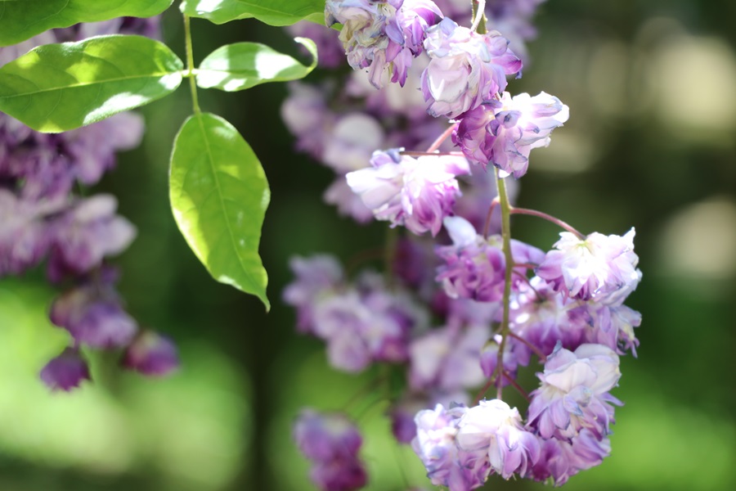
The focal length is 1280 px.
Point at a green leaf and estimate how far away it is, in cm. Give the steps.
Pixel: (220, 201)
Opposite edges: (197, 114), (267, 309)
Size in pixels = sqrt((267 - 197)^2 + (309 - 114)^2) = 207 px
Physical size ≈ 4.5 cm
Depth = focal length * physical size / size in pixels = 1280 * 4.5 / 207 = 27.8 cm
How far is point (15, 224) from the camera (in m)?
0.37
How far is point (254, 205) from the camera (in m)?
0.28
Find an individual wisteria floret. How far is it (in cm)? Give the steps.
Pixel: (409, 188)
Opposite edges: (348, 185), (460, 191)
Size in pixels = sqrt((460 - 348)^2 + (191 - 185)^2) = 112 px
Physical size ≈ 2.6 cm
Depth = focal length * physical size / size in pixels = 1280 * 2.6 / 112 = 29.7 cm
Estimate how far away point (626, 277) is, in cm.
26.9
